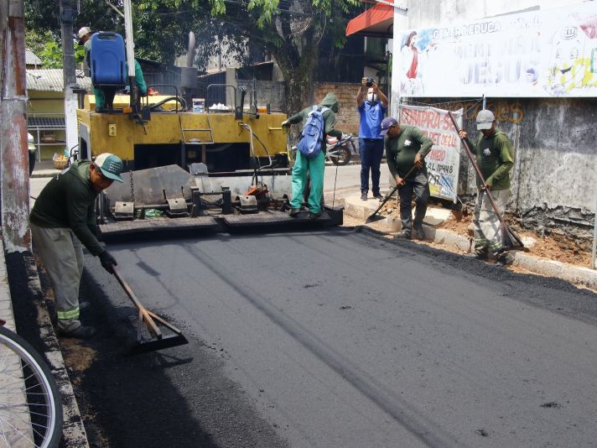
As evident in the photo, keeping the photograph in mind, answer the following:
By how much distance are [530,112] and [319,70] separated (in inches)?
594

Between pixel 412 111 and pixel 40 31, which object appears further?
pixel 40 31

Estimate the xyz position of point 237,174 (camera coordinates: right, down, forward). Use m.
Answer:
(-0.83, -0.68, 9.17)

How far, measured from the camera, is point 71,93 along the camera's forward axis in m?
14.2

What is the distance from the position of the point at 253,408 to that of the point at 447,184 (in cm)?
593

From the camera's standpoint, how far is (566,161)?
24.0 feet

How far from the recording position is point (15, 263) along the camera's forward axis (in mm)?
6272

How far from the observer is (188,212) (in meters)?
8.37

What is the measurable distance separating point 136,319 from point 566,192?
4849mm

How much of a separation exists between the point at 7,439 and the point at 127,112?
6.20 metres

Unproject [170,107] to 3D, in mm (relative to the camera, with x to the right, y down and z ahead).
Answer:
(-1971, -1790, 10359)

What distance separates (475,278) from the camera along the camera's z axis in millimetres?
6490

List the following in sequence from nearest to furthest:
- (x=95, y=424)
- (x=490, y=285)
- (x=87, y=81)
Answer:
(x=95, y=424), (x=490, y=285), (x=87, y=81)

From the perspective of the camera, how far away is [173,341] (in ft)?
14.9

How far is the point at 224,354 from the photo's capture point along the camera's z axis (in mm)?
4529

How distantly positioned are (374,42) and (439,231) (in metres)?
15.1

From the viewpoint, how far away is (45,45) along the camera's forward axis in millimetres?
22892

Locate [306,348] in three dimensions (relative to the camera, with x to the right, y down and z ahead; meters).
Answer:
(0.05, 0.86, 4.61)

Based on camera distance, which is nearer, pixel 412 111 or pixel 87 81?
pixel 412 111

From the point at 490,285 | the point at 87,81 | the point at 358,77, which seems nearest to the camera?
the point at 490,285

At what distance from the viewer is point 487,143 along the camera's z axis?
7.26 m

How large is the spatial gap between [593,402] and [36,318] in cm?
375

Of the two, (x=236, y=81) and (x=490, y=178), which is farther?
(x=236, y=81)
